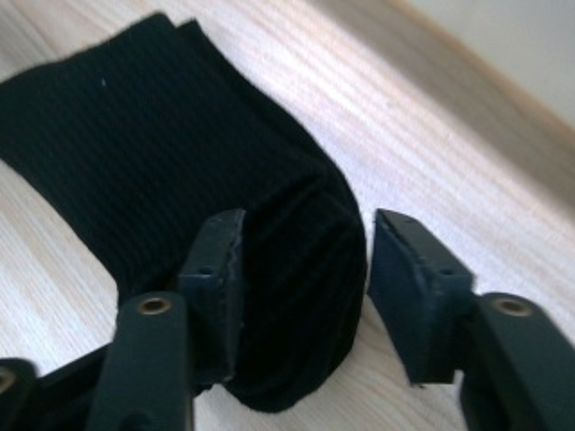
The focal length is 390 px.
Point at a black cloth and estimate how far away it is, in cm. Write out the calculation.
Position in the image: (133, 128)
Endpoints: (112, 273), (280, 108)
Size in the image = √((280 − 112)² + (273 − 108)²) = 235 px
Physical size ≈ 7.6 cm
Depth = focal length × physical size / size in the image = 390 × 7.6 / 235 = 12.6 cm
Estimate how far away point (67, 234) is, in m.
0.16
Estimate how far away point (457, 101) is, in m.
0.14
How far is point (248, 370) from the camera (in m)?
0.10
